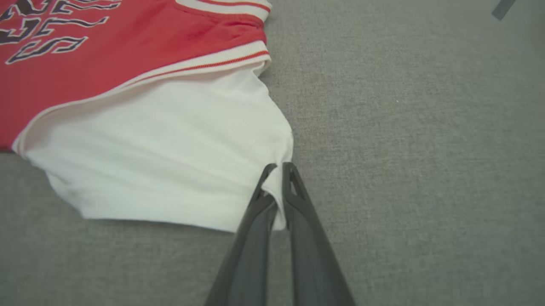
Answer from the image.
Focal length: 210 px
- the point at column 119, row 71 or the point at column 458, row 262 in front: the point at column 458, row 262
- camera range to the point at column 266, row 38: 17.1 centimetres
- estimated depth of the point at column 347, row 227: 10.4 centimetres
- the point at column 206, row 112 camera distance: 13.0 centimetres
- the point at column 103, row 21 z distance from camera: 16.2 centimetres
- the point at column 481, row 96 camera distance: 14.7 centimetres
